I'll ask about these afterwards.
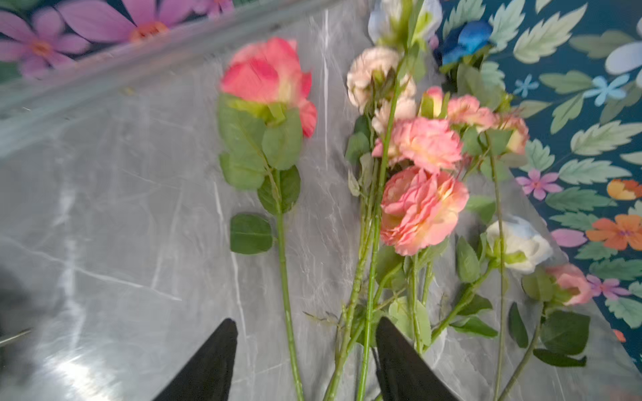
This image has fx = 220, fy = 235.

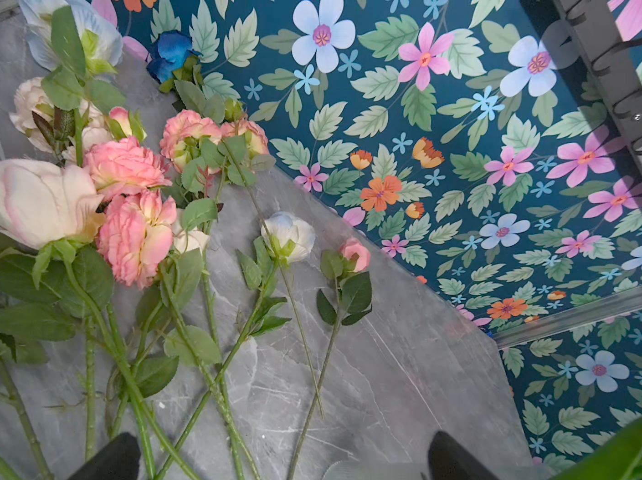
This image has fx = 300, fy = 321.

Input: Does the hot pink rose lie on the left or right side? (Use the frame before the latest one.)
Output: right
